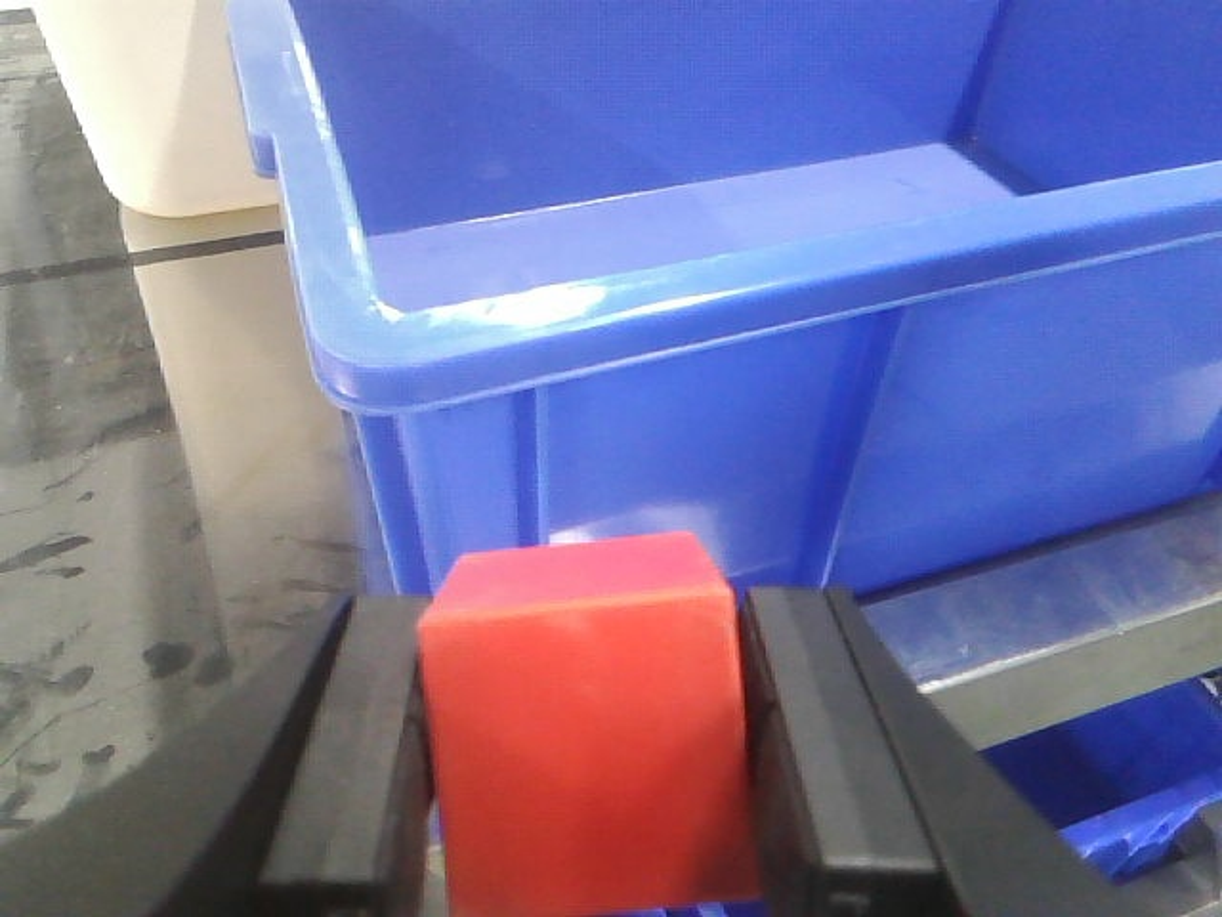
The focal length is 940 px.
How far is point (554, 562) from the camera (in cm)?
12.0
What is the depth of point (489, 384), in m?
0.208
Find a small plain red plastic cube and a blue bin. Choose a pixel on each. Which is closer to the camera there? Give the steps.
Small plain red plastic cube: pixel (583, 682), depth ≈ 9.9 cm
Blue bin: pixel (837, 287), depth ≈ 22.9 cm
Compare the depths: 9.9 < 22.9
Closer to the camera: small plain red plastic cube
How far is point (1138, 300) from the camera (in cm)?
28.9
